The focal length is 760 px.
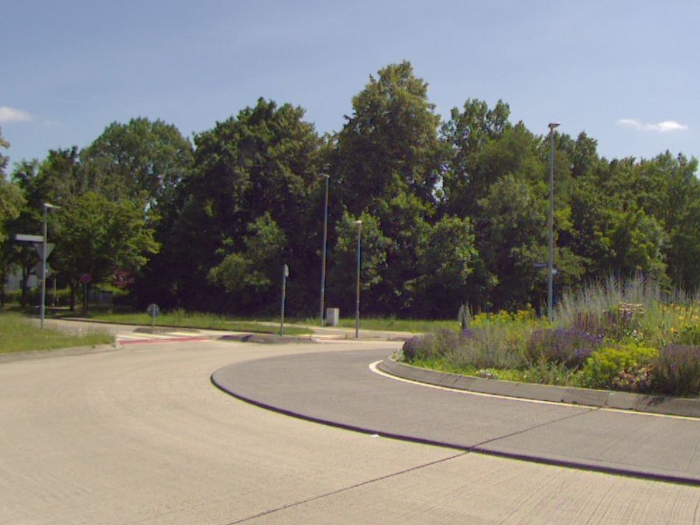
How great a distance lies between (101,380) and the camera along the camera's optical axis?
11.4 m

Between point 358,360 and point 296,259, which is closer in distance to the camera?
point 358,360

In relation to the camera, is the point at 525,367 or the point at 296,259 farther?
the point at 296,259

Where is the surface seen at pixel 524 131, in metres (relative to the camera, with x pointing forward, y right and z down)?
(53.86, 12.41, -8.92)

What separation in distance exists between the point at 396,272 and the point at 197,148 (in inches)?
838

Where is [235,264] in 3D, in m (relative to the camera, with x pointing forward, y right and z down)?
(54.31, -8.08, 0.12)

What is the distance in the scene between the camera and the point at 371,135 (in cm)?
5497

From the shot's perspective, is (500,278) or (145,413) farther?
(500,278)

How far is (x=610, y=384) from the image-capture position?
9.63m

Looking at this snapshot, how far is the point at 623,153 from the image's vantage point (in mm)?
74532

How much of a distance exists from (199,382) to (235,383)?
888 mm

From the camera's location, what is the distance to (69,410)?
880 centimetres

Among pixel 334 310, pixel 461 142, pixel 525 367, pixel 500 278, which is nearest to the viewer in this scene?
pixel 525 367

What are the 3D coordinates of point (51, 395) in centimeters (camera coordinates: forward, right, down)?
(1003, -387, 166)

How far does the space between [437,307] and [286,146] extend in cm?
1807

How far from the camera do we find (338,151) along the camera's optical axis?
189 ft

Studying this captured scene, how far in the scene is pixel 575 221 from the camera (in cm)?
5990

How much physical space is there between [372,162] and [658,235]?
2888 cm

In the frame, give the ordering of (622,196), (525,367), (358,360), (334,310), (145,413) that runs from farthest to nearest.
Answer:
(622,196) > (334,310) > (358,360) > (525,367) > (145,413)

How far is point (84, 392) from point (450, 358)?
5351mm

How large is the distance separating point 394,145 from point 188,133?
26.4 meters

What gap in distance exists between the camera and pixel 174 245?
193 ft

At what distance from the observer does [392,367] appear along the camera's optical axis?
496 inches
